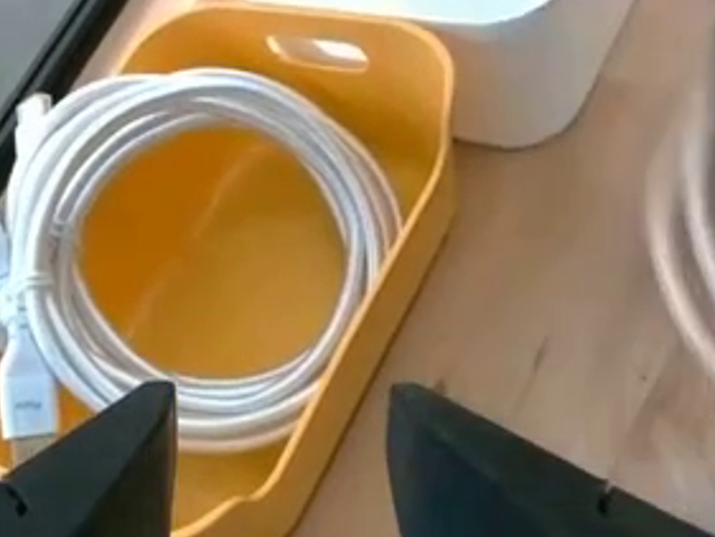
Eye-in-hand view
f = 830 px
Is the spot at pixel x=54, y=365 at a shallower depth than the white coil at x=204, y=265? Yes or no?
Yes.

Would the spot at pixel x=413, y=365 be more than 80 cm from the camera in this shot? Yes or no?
No.

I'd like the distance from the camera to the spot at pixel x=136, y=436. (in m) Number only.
0.085

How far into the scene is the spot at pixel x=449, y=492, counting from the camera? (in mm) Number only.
88

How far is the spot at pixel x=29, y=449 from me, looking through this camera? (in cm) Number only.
26.7

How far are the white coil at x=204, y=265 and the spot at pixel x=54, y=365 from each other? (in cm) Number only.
11.3

